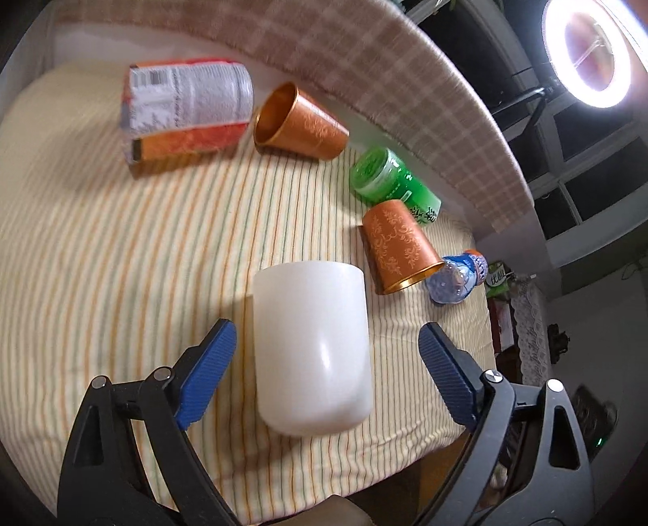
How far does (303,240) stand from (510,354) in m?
1.41

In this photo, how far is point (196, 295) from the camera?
0.499 feet

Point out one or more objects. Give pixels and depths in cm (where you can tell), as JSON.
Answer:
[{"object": "labelled can", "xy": [186, 113], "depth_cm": 12.5}, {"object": "white cup", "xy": [312, 348], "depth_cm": 11.5}, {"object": "green bottle", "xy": [391, 186], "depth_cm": 26.8}, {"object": "blue bottle", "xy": [458, 277], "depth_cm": 28.4}, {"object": "ring light", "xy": [587, 53]}, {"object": "checked bolster", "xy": [365, 73], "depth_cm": 21.7}]

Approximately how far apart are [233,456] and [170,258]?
143 mm

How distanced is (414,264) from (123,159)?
273 mm

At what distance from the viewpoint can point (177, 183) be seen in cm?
16.8

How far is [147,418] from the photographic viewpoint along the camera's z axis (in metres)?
0.05

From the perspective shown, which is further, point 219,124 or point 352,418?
point 219,124

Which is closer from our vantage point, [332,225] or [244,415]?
[244,415]

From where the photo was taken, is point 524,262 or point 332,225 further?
point 524,262

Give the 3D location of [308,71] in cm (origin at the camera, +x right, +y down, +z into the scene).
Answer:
(-1.8, -20.1, 21.5)

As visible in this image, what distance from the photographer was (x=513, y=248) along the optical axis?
65.7 cm

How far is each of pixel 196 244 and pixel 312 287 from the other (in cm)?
9.9

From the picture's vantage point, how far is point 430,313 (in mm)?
309

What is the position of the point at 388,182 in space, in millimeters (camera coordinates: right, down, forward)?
(71, -83, 264)

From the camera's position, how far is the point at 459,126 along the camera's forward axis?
0.899 feet

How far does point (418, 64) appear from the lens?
0.20 meters

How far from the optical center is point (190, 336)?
0.14 meters
